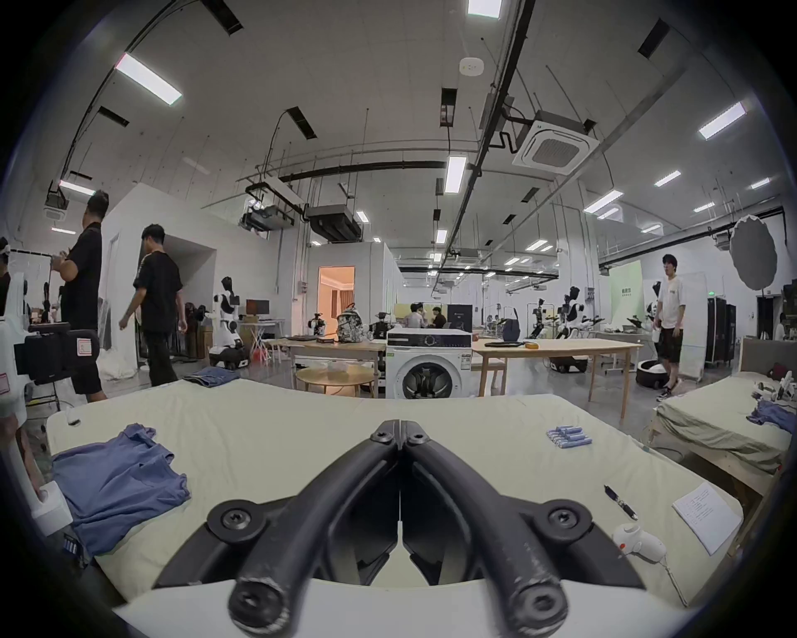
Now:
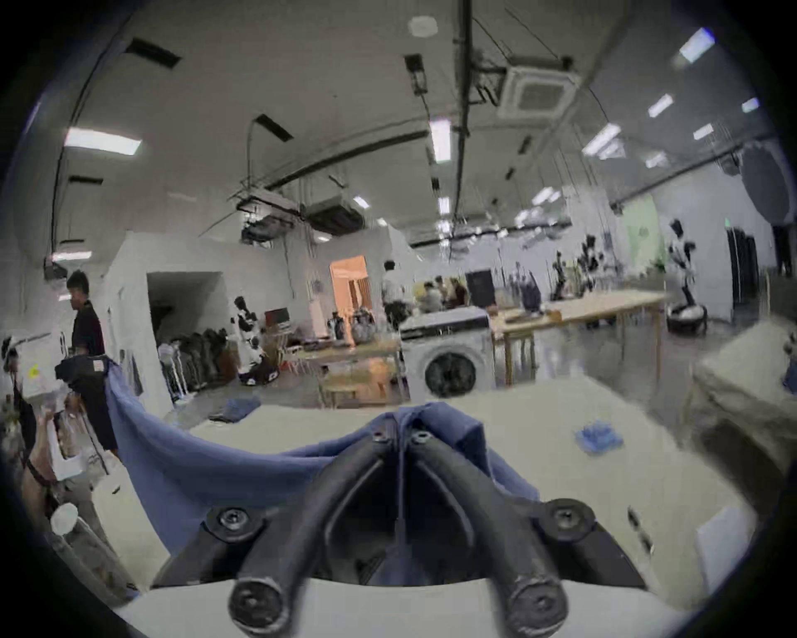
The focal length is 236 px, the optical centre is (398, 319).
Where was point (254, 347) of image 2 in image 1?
[231, 330]
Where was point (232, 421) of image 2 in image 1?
[209, 385]
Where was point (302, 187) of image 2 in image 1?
[311, 187]
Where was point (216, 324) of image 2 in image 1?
[197, 299]
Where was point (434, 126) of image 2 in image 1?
[452, 159]
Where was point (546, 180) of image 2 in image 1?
[543, 231]
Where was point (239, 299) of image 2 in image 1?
[227, 280]
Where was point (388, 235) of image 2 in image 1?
[381, 253]
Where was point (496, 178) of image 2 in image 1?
[495, 221]
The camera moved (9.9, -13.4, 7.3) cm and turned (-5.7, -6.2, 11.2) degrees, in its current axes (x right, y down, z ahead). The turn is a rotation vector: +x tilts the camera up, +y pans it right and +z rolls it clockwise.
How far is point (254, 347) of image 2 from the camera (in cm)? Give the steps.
Same point in image 1: (231, 330)
Lens distortion: too large to triangulate
Depth ≈ 365.4 cm
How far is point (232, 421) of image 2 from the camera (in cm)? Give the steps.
Same point in image 1: (209, 385)
Lens distortion: too large to triangulate
Depth ≈ 95.7 cm
